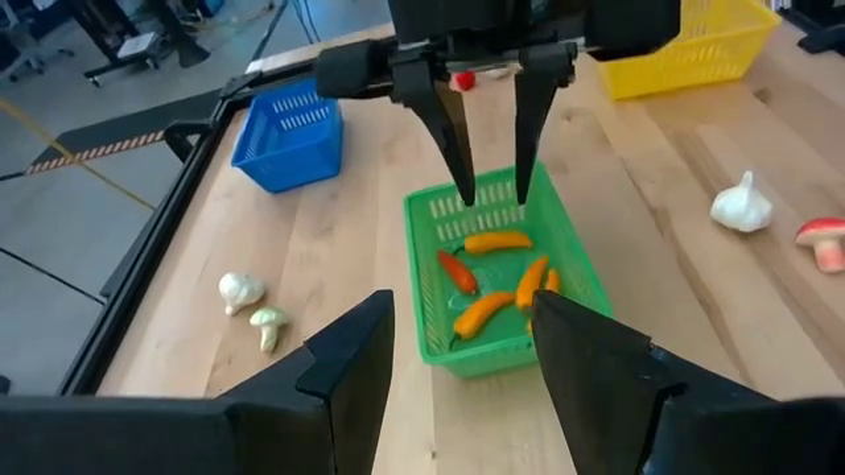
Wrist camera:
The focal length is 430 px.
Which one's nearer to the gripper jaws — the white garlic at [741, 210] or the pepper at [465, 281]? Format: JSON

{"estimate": "pepper"}

